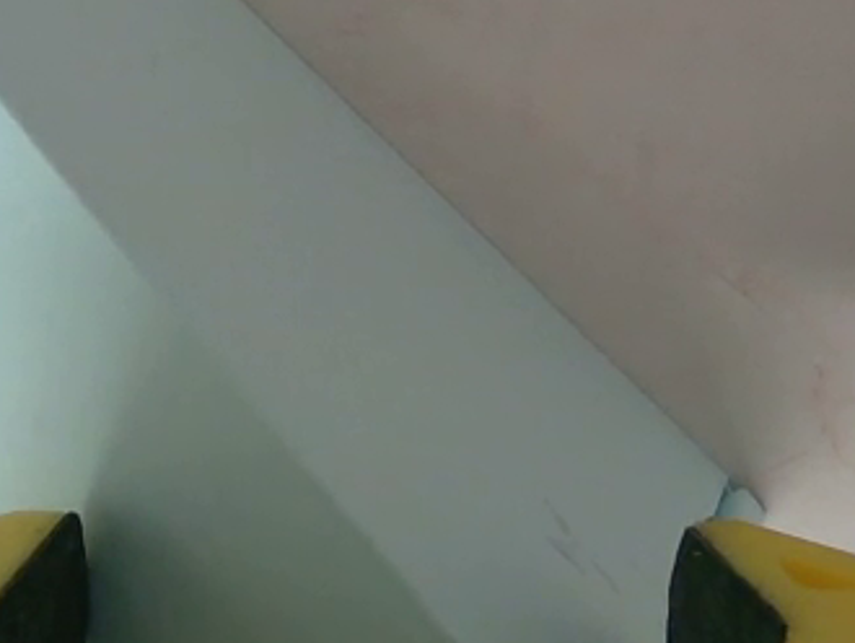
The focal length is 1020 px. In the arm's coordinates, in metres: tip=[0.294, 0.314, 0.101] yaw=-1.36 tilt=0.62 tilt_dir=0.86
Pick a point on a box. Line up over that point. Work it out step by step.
Box: at (198, 312)
Spot straight below the gripper: (385, 569)
Gap right in the picture ≈ -0.017 m
Gap up in the picture ≈ 0.023 m
Picture right, in the arm's axes = (cos(yaw), sin(yaw)) = (cos(-1.36), sin(-1.36)) = (0.209, -0.978)
Picture up, in the arm's axes = (-sin(yaw), cos(yaw)) = (0.978, 0.209)
Move = gap right × picture right + gap up × picture up = -0.017 × (0.209, -0.978) + 0.023 × (0.978, 0.209) = (0.019, 0.021) m
Goal = tip + move = (0.294, 0.314) + (0.019, 0.021) = (0.313, 0.335) m
Distance to move = √(0.019² + 0.021²) = 0.028 m
Already lined up (within 0.02 m)? 0.028 ≥ 0.02, so no
